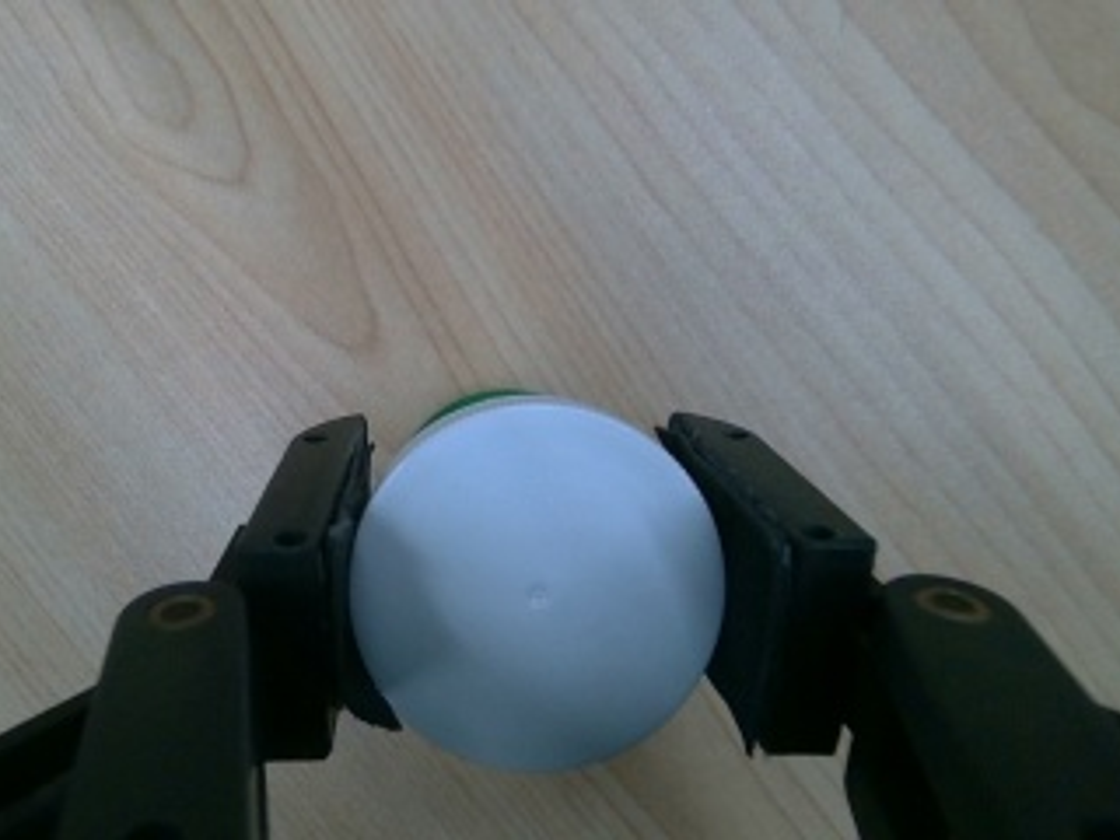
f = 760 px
Depth to the smooth white disc-shaped lid, please.
=> 7.3cm
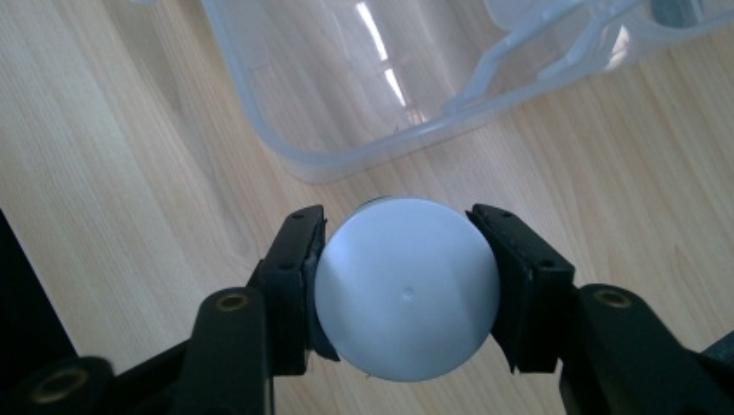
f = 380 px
Depth to the smooth white disc-shaped lid, please.
=> 7.3cm
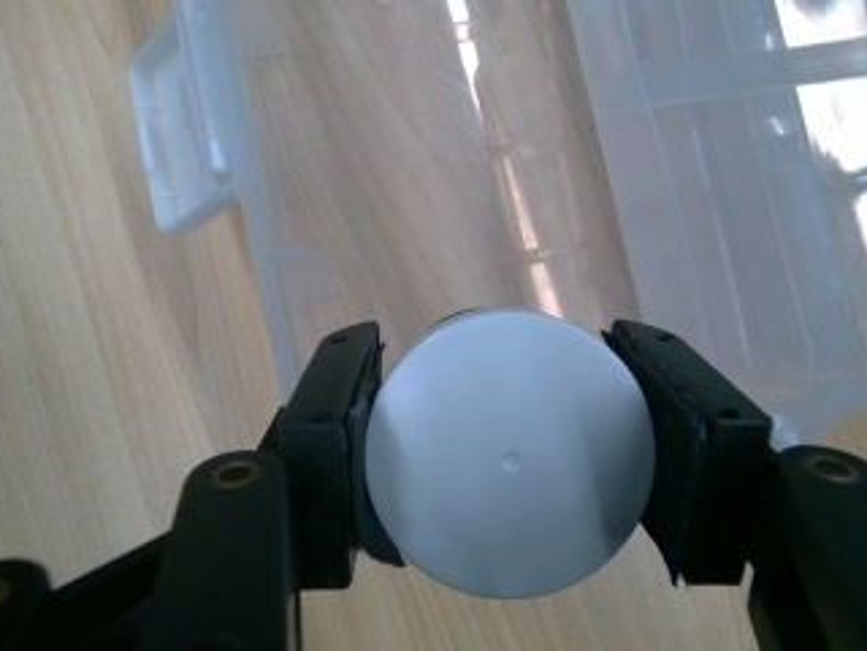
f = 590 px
Depth to the smooth white disc-shaped lid, please.
=> 7.2cm
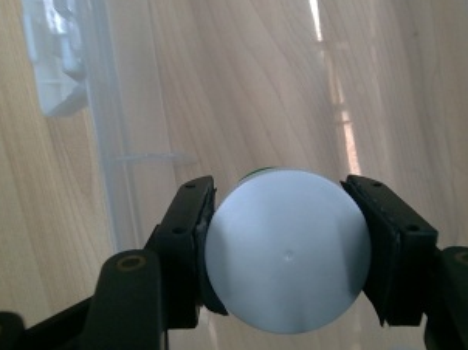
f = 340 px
Depth to the smooth white disc-shaped lid, please.
=> 7.3cm
